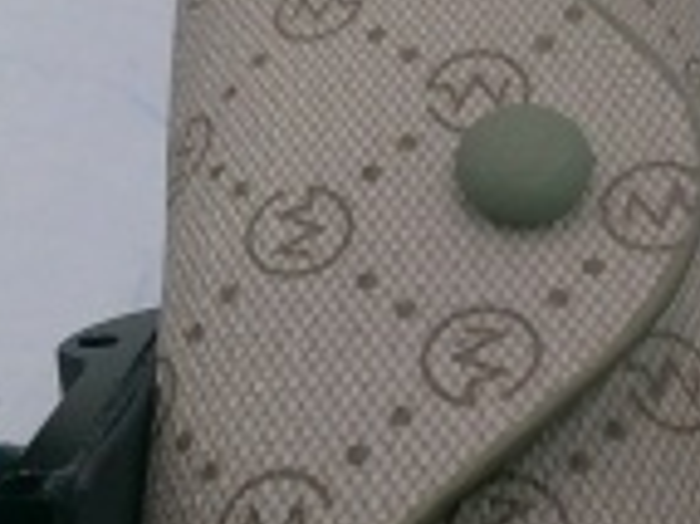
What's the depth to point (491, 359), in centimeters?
approximately 6.5 centimeters
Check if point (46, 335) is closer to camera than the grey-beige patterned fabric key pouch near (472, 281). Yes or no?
no
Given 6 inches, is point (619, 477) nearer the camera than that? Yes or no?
yes
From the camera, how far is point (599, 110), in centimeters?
approximately 7.4 centimeters
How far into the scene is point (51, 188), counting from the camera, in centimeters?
approximately 22.5 centimeters
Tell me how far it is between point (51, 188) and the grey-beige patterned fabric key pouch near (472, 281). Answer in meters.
approximately 0.172 meters
